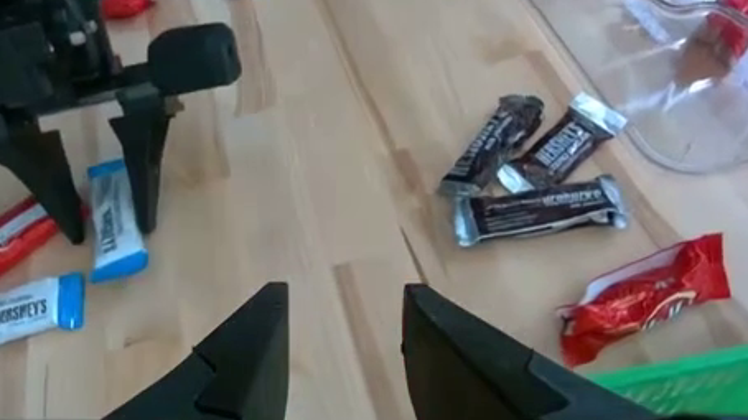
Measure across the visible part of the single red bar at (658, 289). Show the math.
True span ≈ 8.3 cm
Edge pixels: (561, 334), (724, 259)
Span in pixels = √((724 - 561)² + (334 - 259)²) = 179 px
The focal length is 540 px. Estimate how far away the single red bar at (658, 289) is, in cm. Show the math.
Depth = focal length · true span / span in pixels = 540 · 8.3 / 179 = 25.0 cm
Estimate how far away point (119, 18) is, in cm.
44.1
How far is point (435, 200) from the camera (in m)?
0.309
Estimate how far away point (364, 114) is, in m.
0.350
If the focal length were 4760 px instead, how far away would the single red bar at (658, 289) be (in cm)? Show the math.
Depth = focal length · true span / span in pixels = 4760 · 8.3 / 179 = 220.7 cm
